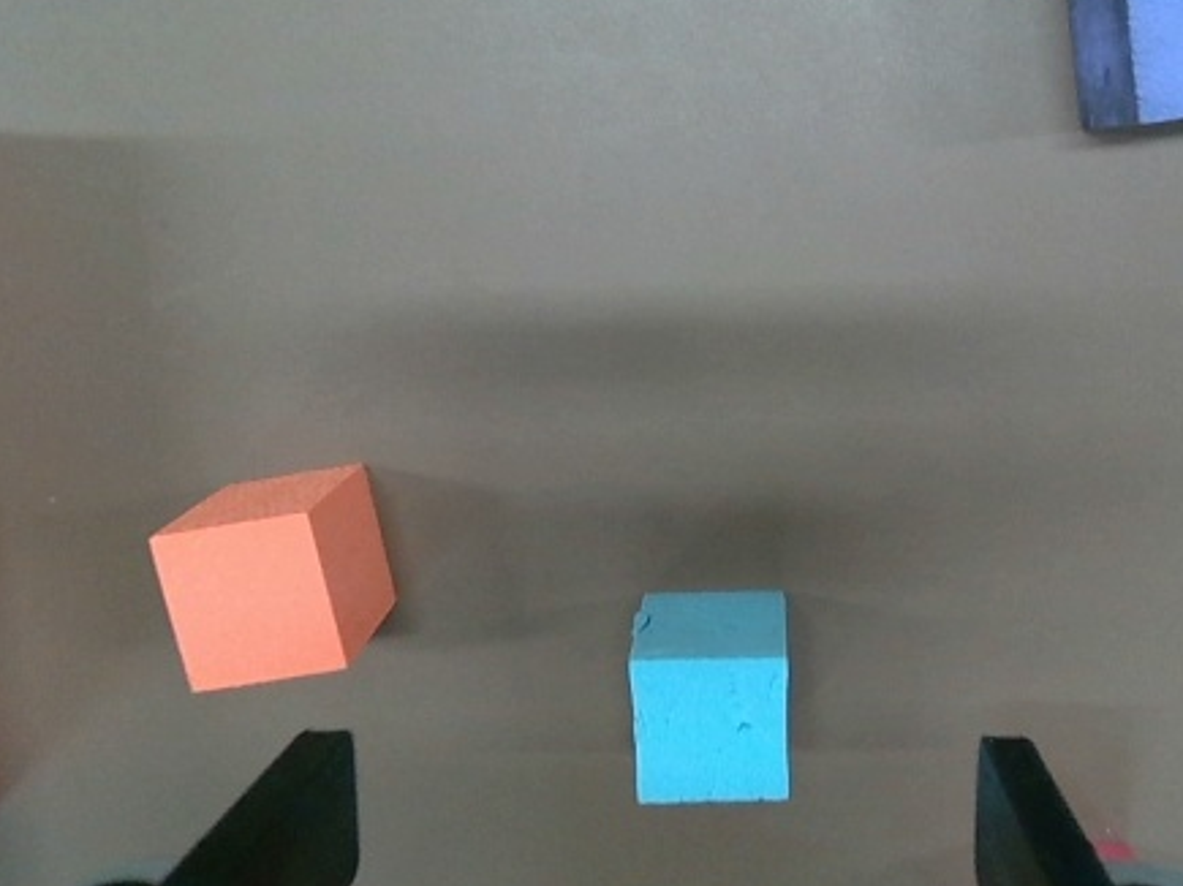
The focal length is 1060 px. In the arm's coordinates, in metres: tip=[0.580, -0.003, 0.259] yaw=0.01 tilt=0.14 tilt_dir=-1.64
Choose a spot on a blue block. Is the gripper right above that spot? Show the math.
Blue block: pixel (708, 664)
Spot straight below the gripper: (718, 368)
Offset right in the image ≈ -0.004 m
Offset up in the image ≈ -0.097 m
Image right, in the arm's axes = (cos(yaw), sin(yaw)) = (cos(0.01), sin(0.01)) = (1.000, 0.010)
Image up, in the arm's axes = (-sin(yaw), cos(yaw)) = (-0.010, 1.000)
Move = offset right * image right + offset up * image up = -0.004 * (1.000, 0.010) + (-0.097) * (-0.010, 1.000) = (-0.003, -0.097) m
Target = tip + move = (0.580, -0.003) + (-0.003, -0.097) = (0.577, -0.100) m
Distance to move = sqrt((-0.003)^2 + (-0.097)^2) = 0.097 m
Lined up (within 0.02 m)? 0.097 >= 0.02, so no
